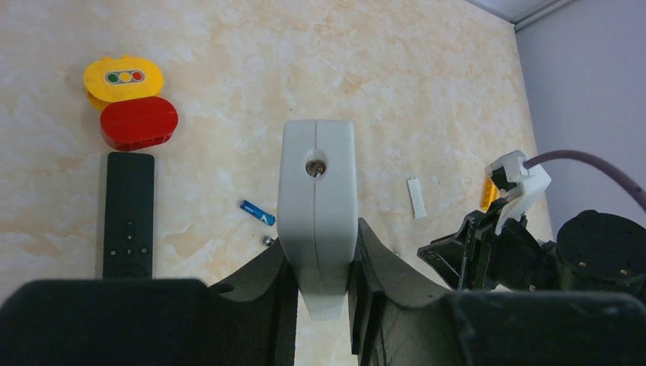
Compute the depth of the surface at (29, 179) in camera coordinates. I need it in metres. 0.272 m.
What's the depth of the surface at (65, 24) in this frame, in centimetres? 30.4 cm.
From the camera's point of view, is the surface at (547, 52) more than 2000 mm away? No.
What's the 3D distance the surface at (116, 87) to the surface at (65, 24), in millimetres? 86 mm.
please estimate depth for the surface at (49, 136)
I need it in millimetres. 284 mm.
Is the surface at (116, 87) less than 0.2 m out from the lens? No.
